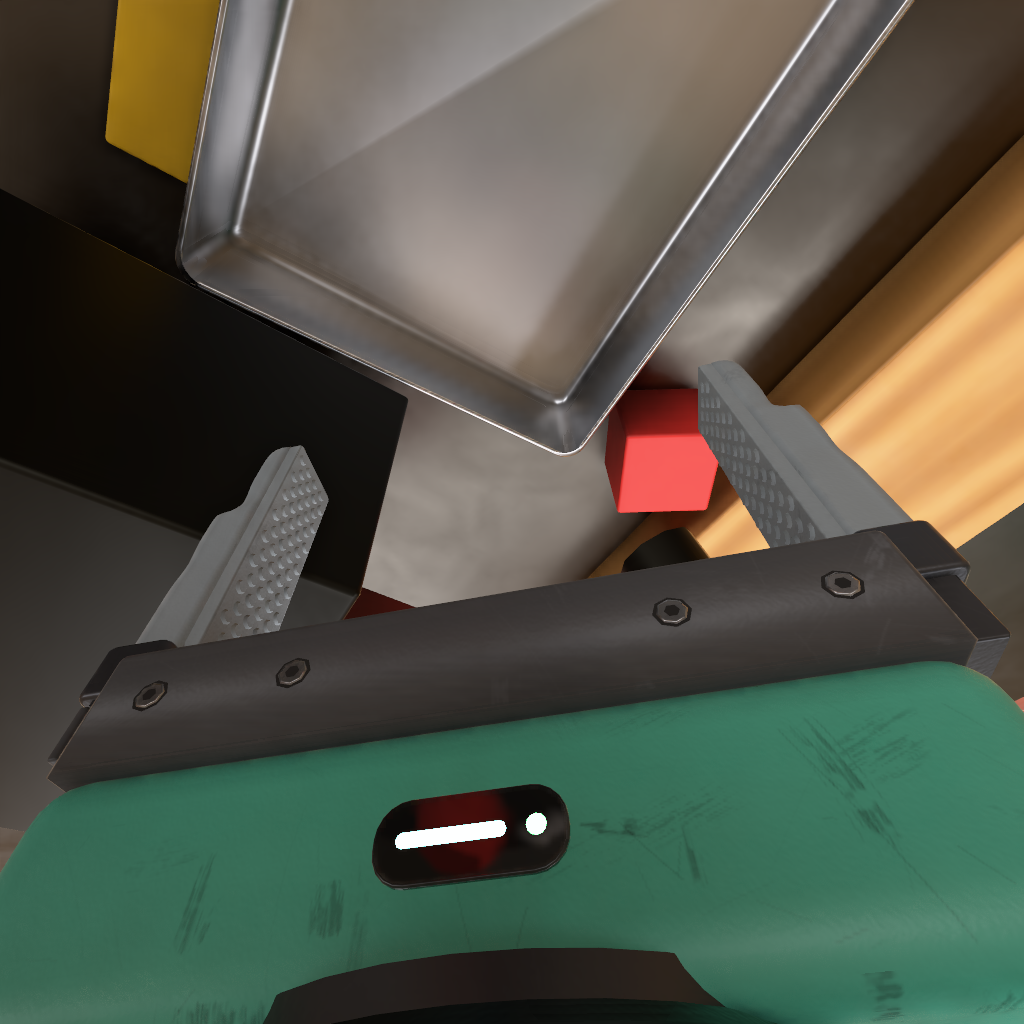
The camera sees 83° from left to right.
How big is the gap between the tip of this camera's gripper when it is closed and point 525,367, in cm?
15.6

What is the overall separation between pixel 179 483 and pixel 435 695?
0.402 ft

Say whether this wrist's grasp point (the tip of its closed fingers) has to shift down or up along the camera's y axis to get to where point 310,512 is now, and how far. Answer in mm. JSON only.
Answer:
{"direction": "down", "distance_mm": 22}

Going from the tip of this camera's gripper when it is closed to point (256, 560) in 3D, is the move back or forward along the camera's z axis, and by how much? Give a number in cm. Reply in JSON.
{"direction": "back", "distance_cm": 3.6}

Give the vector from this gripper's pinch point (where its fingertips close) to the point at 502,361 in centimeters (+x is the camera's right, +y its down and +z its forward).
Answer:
(-0.2, -5.9, 14.3)

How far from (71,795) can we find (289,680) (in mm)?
27

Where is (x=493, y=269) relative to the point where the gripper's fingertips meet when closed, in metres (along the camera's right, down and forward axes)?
(-0.006, -0.096, 0.113)

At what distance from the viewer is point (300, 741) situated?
68mm

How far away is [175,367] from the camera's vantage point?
0.611 feet

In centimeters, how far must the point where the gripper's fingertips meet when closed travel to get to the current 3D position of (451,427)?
17.7

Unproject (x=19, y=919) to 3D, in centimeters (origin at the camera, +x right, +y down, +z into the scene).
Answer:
(-4.9, 4.0, 5.7)

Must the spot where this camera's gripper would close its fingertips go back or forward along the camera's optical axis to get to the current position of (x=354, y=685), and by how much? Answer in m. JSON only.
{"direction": "back", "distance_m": 0.091}

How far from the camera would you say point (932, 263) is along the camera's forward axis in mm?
263

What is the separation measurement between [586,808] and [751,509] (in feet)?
0.306

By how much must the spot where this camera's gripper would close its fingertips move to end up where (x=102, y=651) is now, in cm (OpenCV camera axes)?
(-12.3, 6.5, 1.3)

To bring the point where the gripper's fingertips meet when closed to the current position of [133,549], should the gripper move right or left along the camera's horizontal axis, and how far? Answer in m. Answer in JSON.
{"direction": "left", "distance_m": 0.096}

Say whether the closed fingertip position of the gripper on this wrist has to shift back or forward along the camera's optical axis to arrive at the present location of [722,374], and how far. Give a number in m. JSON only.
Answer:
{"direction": "back", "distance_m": 0.019}

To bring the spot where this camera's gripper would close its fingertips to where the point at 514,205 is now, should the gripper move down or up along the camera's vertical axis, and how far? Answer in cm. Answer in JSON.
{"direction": "up", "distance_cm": 11.7}

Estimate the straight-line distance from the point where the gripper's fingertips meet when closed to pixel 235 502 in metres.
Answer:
0.077

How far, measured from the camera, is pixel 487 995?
0.041m
